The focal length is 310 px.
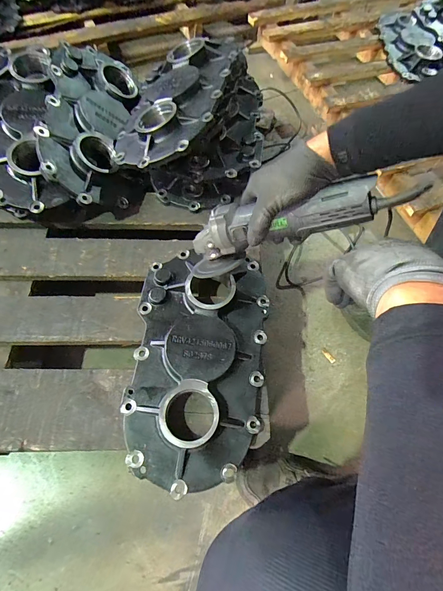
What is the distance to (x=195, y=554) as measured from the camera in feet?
1.730

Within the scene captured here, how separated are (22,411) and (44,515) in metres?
0.211

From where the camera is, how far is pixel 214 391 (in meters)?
0.493

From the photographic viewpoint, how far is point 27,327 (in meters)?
0.538

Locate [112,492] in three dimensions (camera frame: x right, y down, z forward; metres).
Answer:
(-0.194, 0.352, 0.556)

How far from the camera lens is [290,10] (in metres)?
1.098

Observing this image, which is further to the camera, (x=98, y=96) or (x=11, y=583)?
(x=98, y=96)

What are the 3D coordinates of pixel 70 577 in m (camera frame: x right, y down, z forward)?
(-0.246, 0.459, 0.508)

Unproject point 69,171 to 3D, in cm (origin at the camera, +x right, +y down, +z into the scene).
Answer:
(-27.7, -22.6, 56.8)

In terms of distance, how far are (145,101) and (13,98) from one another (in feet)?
0.832

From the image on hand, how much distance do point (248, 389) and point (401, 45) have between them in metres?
1.184

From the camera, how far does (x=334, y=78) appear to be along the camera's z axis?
37.06 inches

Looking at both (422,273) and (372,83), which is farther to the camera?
(372,83)

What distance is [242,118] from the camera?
2.307 feet

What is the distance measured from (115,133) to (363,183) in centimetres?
50.6

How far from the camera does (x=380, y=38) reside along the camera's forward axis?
1023mm

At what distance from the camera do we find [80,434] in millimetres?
473

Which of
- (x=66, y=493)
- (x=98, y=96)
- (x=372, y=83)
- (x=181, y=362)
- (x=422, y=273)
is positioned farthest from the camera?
(x=372, y=83)

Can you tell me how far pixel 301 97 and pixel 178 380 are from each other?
1.020 metres

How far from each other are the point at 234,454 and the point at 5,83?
813 mm

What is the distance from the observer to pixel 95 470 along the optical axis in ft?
1.884

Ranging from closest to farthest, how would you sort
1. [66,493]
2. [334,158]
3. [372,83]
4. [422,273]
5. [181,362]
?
[422,273] → [334,158] → [181,362] → [66,493] → [372,83]

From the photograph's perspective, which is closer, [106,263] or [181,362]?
[181,362]
